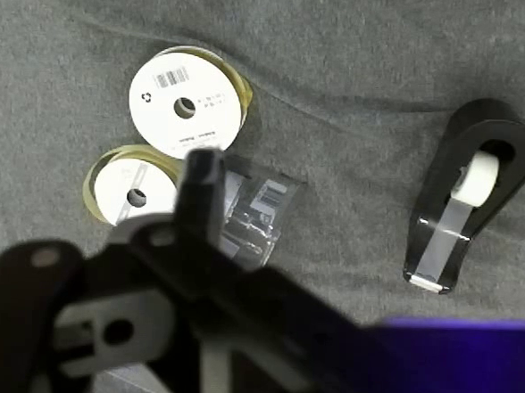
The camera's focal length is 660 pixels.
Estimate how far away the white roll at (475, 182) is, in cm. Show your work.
Physical size ≈ 4.3 cm
Endpoints: (465, 202), (491, 155)
Apparent size = √((491 - 465)² + (202 - 155)²) = 54 px
Distance = focal length × physical size / apparent size = 660 × 4.3 / 54 = 52.6 cm
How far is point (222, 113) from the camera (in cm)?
56.1
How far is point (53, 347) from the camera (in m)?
0.091
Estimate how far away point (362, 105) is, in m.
0.557
